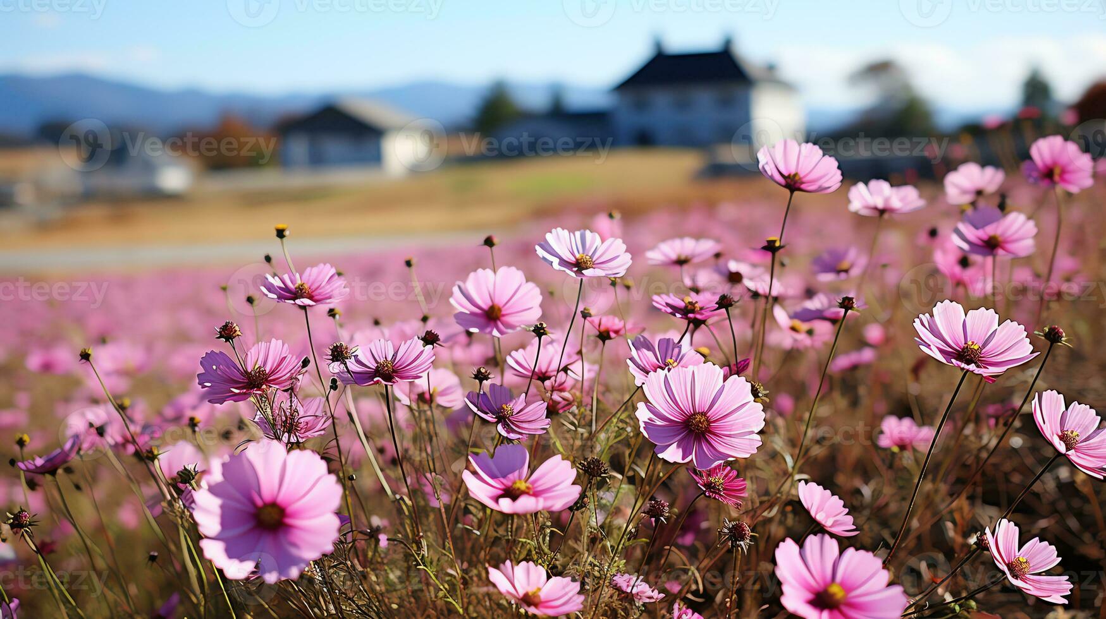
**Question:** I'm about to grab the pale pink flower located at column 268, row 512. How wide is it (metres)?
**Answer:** ~0.07 m

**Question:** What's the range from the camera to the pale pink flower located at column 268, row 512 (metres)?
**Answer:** ~0.45 m

